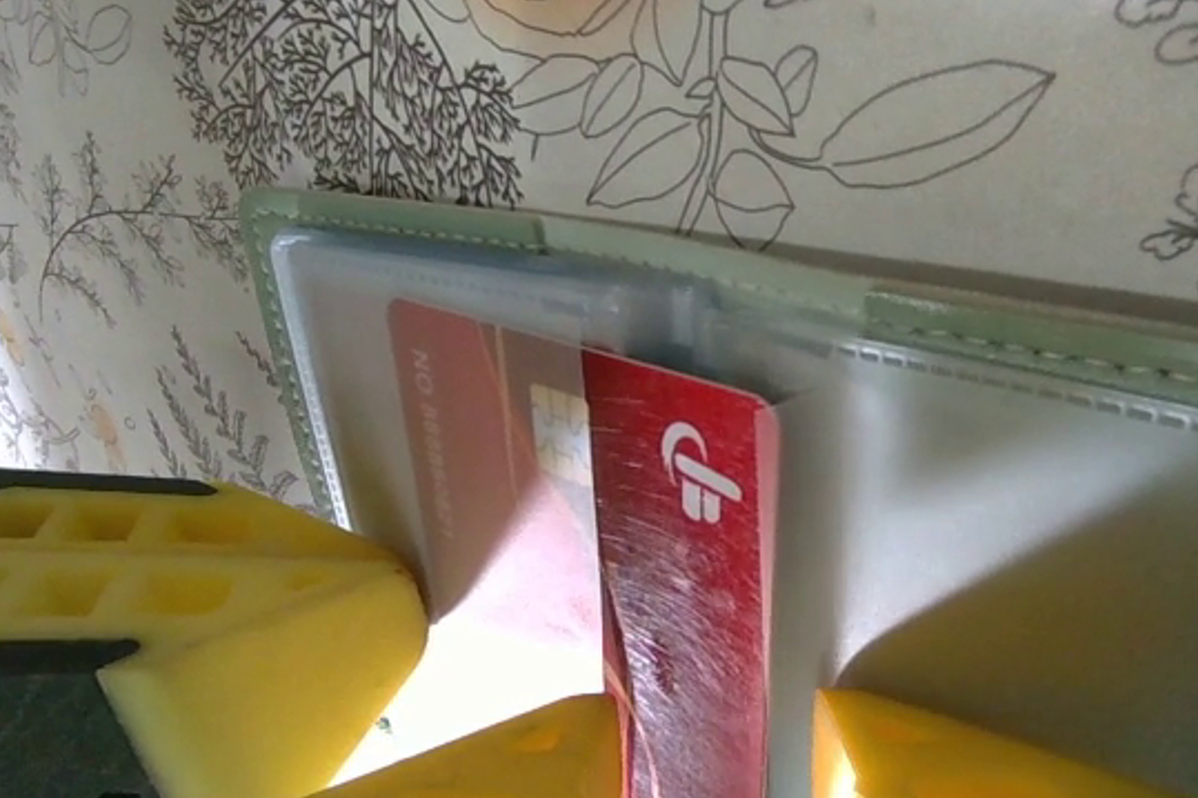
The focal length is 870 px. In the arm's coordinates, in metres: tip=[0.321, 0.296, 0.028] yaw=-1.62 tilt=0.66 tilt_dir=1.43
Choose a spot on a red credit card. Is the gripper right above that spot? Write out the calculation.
Red credit card: at (683, 603)
Going straight down, the gripper lands at: (739, 711)
Gap right in the picture ≈ -0.007 m
Gap up in the picture ≈ 0.013 m
Picture right, in the arm's axes = (cos(yaw), sin(yaw)) = (cos(-1.62), sin(-1.62)) = (-0.049, -0.999)
Picture up, in the arm's axes = (-sin(yaw), cos(yaw)) = (0.999, -0.049)
Move = gap right * picture right + gap up * picture up = -0.007 * (-0.049, -0.999) + 0.013 * (0.999, -0.049) = (0.013, 0.006) m
Goal = tip + move = (0.321, 0.296) + (0.013, 0.006) = (0.334, 0.302) m
Distance to move = sqrt(0.013^2 + 0.006^2) = 0.014 m
Lined up (within 0.02 m)? 0.014 < 0.02, so yes
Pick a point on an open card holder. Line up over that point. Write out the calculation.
Open card holder: at (1056, 347)
Going straight down, the gripper lands at: (739, 711)
Gap right in the picture ≈ 0.027 m
Gap up in the picture ≈ 0.046 m
Picture right, in the arm's axes = (cos(yaw), sin(yaw)) = (cos(-1.62), sin(-1.62)) = (-0.049, -0.999)
Picture up, in the arm's axes = (-sin(yaw), cos(yaw)) = (0.999, -0.049)
Move = gap right * picture right + gap up * picture up = 0.027 * (-0.049, -0.999) + 0.046 * (0.999, -0.049) = (0.045, -0.029) m
Goal = tip + move = (0.321, 0.296) + (0.045, -0.029) = (0.366, 0.267) m
Distance to move = sqrt(0.045^2 + (-0.029)^2) = 0.054 m
Lined up before moving (within 0.02 m)? 0.054 >= 0.02, so no
